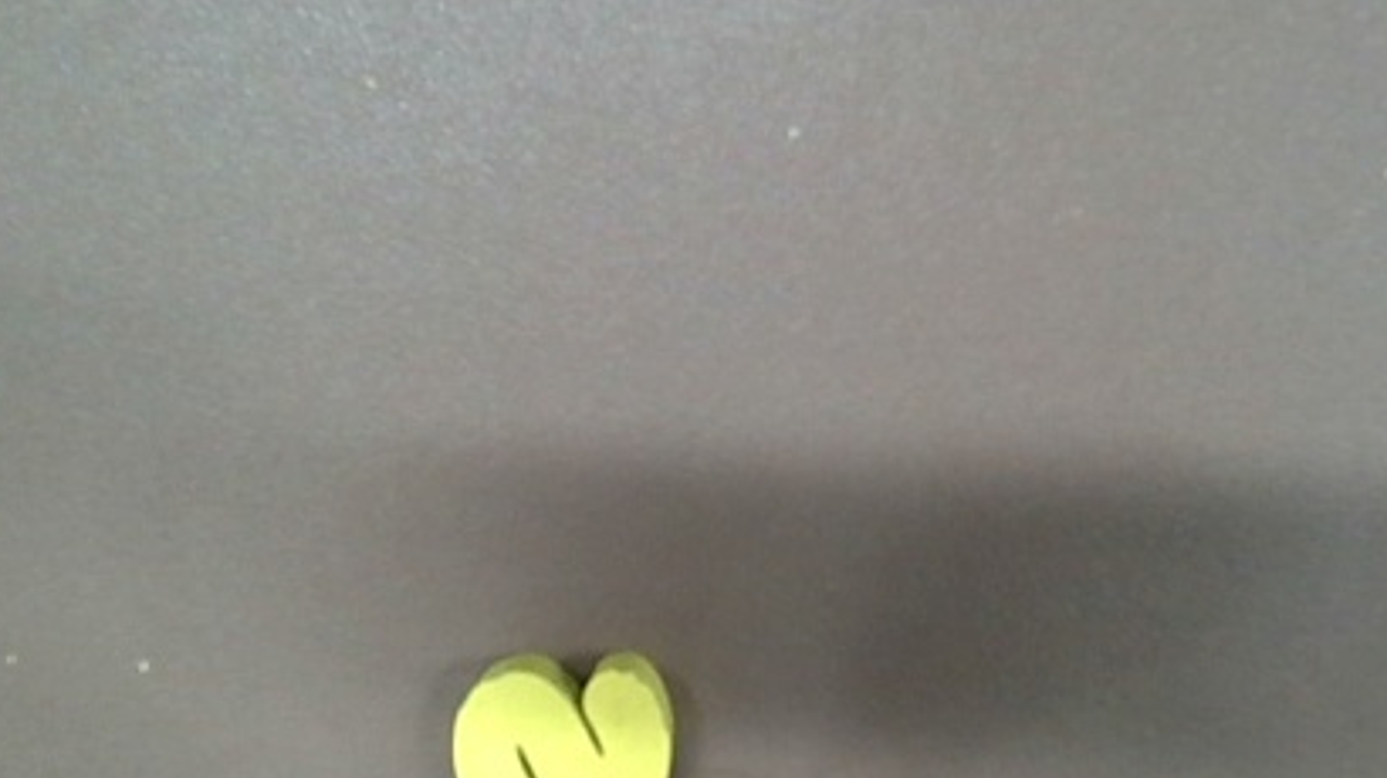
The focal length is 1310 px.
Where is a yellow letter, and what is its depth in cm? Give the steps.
Position in the image: (536, 749)
Endpoints: (454, 751), (670, 744)
Apparent span = √((670 − 454)² + (751 − 744)²) = 216 px
True span ≈ 2.5 cm
Distance = focal length × true span / apparent span = 1310 × 2.5 / 216 = 15.2 cm
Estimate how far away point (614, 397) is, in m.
0.151
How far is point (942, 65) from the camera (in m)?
0.146
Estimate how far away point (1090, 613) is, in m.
0.155
